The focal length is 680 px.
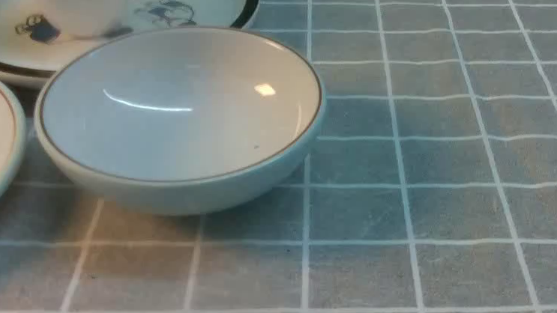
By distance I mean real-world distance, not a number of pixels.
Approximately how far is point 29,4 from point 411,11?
0.257 meters

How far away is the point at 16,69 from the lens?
39.6cm

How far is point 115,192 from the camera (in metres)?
0.292

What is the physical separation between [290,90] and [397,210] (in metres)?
0.083

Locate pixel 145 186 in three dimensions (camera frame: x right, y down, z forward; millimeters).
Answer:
(-53, 12, 281)

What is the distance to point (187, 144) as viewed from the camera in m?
0.362

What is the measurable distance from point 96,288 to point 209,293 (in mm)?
48

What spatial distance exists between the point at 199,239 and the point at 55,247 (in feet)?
0.207

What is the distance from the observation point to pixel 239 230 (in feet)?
1.059

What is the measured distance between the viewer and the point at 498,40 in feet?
1.476

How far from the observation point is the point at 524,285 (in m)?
0.288

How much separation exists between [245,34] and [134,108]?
69 millimetres

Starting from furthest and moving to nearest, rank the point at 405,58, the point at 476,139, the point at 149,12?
the point at 149,12, the point at 405,58, the point at 476,139

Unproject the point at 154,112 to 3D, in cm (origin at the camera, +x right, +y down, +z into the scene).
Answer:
(-6.4, -2.3, 37.1)

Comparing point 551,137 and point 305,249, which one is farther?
point 551,137

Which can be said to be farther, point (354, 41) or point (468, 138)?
point (354, 41)

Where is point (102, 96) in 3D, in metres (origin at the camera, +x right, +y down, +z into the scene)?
(-0.087, -0.029, 0.357)

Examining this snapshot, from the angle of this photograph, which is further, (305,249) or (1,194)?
(1,194)

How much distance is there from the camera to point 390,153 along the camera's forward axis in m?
0.362

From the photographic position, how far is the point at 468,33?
45.8 centimetres

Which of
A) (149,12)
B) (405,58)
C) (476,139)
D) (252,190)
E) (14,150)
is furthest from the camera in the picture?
(149,12)

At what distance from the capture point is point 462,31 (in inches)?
18.11
